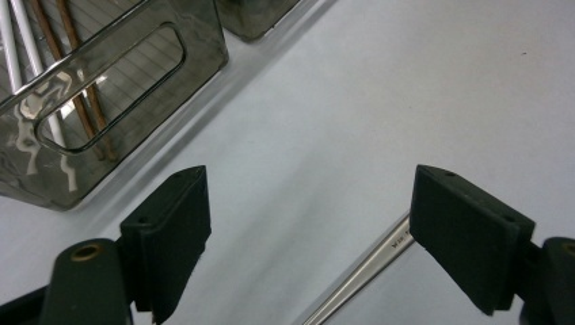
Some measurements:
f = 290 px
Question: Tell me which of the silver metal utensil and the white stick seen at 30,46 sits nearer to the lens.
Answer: The silver metal utensil

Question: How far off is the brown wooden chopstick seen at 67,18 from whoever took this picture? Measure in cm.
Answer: 22.6 centimeters

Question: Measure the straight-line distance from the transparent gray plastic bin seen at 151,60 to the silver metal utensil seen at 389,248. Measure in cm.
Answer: 20.5 centimeters

